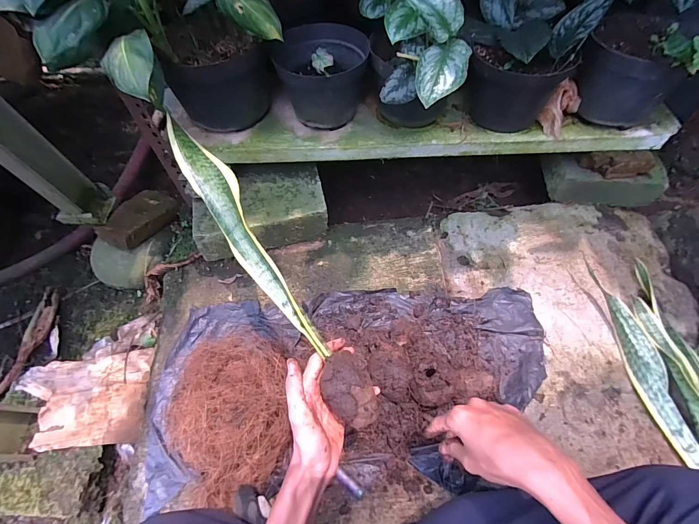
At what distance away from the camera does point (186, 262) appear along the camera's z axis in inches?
28.51

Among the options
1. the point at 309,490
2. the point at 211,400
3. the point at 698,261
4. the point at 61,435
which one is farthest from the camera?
the point at 698,261

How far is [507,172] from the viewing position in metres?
0.950

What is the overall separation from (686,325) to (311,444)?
0.711m

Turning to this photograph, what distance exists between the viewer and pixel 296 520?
0.328 m

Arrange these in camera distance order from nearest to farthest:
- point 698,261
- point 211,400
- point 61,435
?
point 211,400, point 61,435, point 698,261

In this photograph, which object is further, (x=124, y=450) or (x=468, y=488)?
(x=124, y=450)

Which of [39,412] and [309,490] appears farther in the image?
[39,412]

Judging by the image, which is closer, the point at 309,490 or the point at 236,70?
the point at 309,490

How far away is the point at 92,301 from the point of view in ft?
2.555

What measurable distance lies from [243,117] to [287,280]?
0.327 metres

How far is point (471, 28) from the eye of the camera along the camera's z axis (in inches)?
25.28

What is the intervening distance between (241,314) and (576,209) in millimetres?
745

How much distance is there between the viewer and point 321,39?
681 millimetres

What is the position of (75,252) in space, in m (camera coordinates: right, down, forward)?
(-0.669, -0.023, 0.856)

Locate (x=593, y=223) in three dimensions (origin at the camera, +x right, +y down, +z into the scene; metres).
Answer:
(0.523, -0.083, 0.750)

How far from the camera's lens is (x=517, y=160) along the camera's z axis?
0.941 metres

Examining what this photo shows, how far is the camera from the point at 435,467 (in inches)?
20.24

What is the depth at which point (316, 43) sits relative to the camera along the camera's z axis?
2.234 feet

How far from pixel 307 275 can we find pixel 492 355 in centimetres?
37.1

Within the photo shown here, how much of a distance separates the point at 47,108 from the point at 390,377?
132.7 cm

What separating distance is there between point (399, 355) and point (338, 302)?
0.553ft

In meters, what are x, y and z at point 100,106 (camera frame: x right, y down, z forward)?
(-0.740, -0.463, 1.039)
